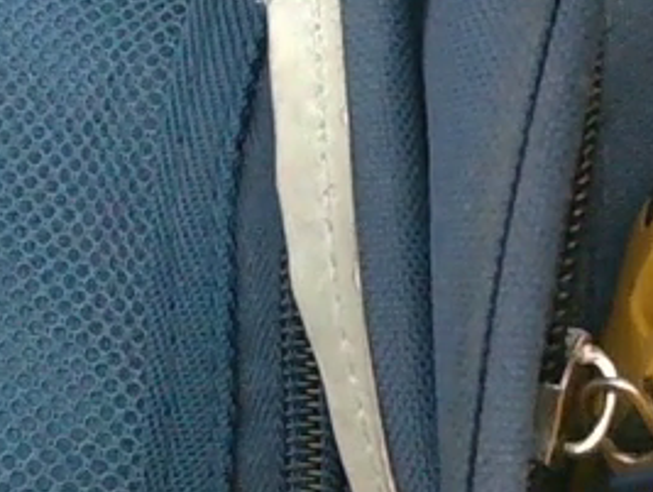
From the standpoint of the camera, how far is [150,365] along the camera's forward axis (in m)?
0.126

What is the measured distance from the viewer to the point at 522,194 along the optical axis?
0.084m

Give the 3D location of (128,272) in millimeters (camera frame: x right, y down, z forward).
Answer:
(-25, 4, 129)

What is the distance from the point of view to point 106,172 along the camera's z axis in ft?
0.435

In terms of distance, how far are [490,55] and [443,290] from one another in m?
0.022

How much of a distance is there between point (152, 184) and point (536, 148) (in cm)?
6.1

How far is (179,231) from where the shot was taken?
12.7cm

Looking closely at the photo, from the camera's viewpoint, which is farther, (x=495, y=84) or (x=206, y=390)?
(x=206, y=390)

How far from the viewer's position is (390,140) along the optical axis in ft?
0.327

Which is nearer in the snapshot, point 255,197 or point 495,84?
point 495,84

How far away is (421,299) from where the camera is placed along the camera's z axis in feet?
0.316

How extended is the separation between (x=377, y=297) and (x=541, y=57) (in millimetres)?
30

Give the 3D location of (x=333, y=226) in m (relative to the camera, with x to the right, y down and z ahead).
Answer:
(0.001, -0.002, 0.103)

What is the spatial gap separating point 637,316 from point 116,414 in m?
0.066

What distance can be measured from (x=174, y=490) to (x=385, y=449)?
34mm

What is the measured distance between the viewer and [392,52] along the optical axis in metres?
0.101

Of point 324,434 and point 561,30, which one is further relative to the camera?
point 324,434

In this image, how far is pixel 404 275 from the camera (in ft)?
0.320

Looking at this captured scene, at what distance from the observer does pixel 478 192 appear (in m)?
0.086

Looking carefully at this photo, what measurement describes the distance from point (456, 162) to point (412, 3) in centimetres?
2.3

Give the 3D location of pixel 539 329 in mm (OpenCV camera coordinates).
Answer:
(19, 7, 83)
